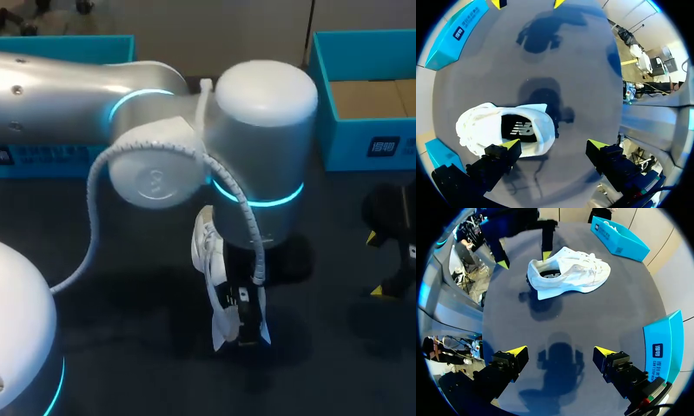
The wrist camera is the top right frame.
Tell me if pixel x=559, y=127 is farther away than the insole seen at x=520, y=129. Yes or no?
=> Yes.
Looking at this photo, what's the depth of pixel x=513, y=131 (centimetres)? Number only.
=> 17.7
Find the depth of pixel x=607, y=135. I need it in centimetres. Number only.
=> 25.1
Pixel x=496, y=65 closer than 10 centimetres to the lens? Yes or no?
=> No.
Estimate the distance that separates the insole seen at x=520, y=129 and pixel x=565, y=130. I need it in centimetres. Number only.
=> 11.3
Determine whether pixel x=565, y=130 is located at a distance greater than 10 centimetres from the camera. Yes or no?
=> Yes.
